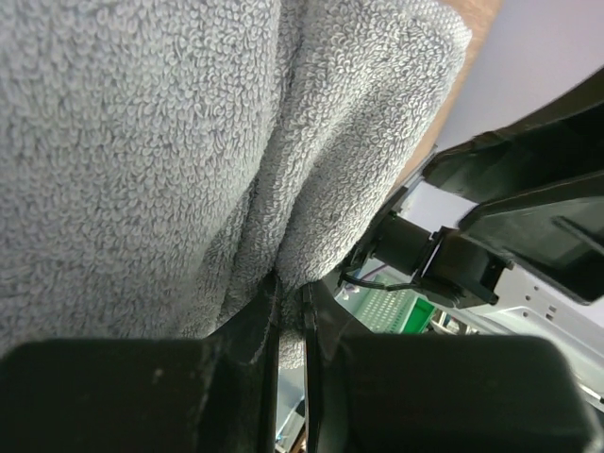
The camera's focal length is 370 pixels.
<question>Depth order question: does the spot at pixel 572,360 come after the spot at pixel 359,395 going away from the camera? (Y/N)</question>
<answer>Y</answer>
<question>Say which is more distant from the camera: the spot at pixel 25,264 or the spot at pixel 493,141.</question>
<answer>the spot at pixel 493,141</answer>
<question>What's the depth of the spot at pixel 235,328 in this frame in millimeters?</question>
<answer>Maybe 85 millimetres.</answer>
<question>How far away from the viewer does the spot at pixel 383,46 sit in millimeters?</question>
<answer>Somewhere near 108 millimetres.</answer>
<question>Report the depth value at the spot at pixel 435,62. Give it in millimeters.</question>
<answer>Looks like 113 millimetres.</answer>
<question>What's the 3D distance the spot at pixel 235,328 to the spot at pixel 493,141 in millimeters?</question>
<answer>Straight line: 150 millimetres.</answer>
